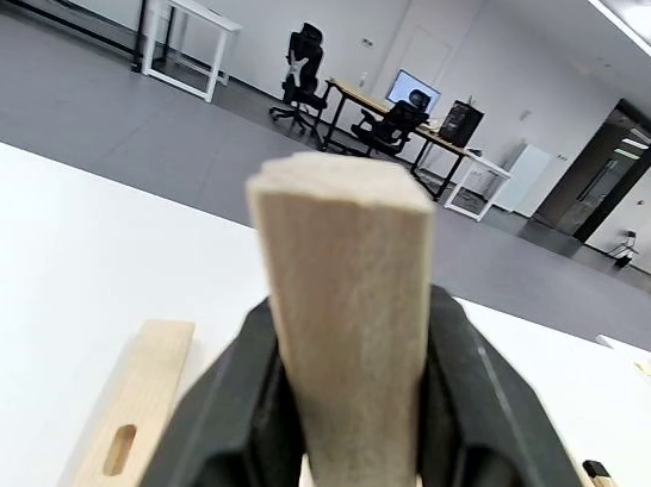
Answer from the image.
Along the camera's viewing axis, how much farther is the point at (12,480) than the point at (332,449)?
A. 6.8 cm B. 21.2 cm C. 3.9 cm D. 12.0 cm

D

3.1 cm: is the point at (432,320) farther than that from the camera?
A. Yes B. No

A

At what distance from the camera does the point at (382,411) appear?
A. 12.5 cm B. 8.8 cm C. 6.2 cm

C

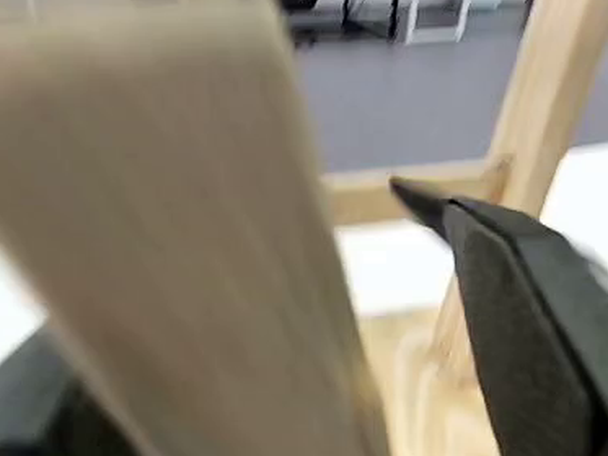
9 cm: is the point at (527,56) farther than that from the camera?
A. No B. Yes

B

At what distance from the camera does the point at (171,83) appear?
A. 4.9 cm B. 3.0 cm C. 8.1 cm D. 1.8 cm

A

